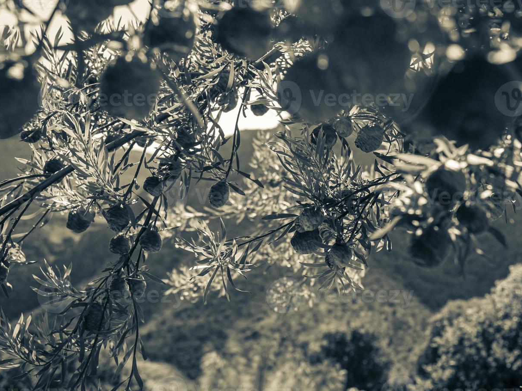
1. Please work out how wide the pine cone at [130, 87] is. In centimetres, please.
4.1 centimetres
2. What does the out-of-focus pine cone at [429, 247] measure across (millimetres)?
32 millimetres
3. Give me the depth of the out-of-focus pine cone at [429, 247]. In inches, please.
16.8 inches
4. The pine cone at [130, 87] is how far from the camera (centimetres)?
40.7 centimetres
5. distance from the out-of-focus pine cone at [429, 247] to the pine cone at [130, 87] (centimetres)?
23.7 centimetres
